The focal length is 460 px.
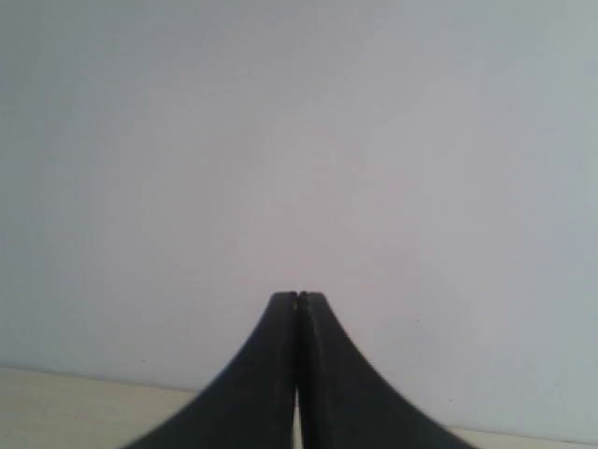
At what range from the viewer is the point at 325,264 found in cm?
63.2

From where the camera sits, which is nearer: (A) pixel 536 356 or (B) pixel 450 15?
(B) pixel 450 15

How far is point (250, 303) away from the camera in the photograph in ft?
2.09

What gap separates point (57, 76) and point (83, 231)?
0.19 metres

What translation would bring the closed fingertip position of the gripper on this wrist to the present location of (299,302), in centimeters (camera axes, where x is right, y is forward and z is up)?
(-0.1, -1.2, 0.9)

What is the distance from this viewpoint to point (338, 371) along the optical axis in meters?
0.08

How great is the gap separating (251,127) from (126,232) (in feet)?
0.70

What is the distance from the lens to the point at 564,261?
2.073 feet

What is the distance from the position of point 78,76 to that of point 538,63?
1.803ft

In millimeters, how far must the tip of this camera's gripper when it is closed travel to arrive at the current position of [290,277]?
518

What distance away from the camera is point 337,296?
64.7 centimetres

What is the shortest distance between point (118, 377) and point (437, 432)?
674 millimetres

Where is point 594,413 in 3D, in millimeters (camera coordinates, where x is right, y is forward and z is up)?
(452, 703, -319)

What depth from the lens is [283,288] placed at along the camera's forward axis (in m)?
0.64

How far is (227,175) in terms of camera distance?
59.2 cm

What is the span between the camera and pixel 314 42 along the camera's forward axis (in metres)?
0.55

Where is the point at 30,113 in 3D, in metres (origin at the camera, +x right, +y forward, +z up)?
(-0.322, 0.560, 0.108)

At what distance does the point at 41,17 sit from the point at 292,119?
1.027 feet

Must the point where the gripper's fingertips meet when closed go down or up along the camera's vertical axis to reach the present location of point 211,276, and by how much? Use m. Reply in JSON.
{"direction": "down", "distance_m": 0.067}

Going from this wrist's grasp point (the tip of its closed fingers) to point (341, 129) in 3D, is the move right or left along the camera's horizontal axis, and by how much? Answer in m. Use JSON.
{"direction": "right", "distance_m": 0.054}

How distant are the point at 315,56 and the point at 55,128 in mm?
328

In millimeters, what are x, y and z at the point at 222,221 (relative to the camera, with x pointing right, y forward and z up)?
(-98, 607, -23)

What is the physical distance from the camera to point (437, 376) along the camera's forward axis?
2.256ft
